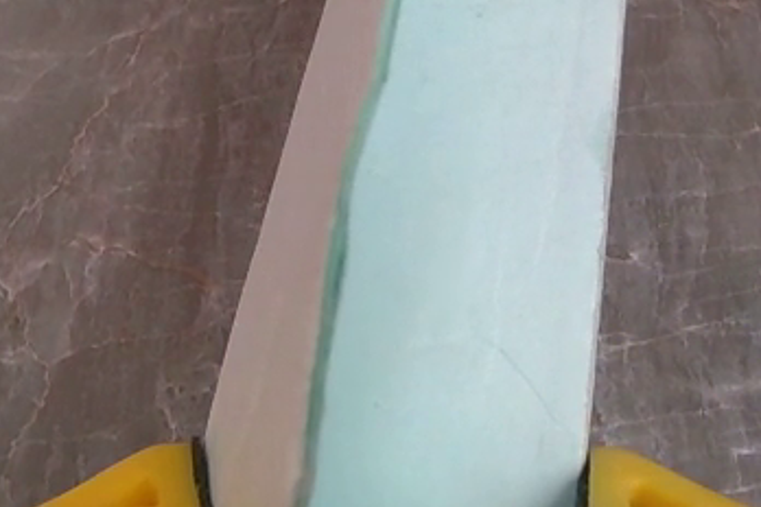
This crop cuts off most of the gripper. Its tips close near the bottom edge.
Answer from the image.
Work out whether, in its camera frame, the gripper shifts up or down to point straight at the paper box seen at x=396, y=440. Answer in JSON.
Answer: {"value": "up"}
